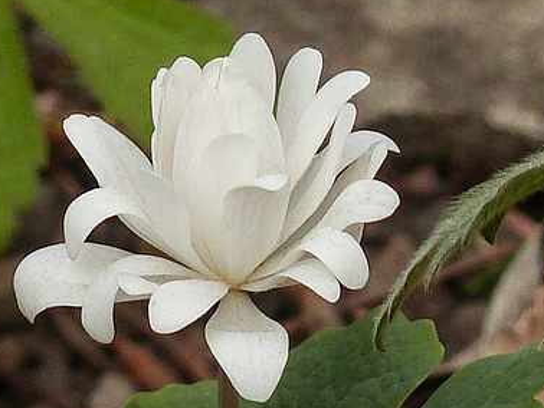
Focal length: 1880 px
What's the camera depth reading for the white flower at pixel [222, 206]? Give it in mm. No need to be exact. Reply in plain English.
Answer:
The white flower at pixel [222, 206] is at a depth of 206 mm.
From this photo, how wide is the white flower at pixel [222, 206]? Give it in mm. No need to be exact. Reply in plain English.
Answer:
For the white flower at pixel [222, 206], the width is 46 mm.
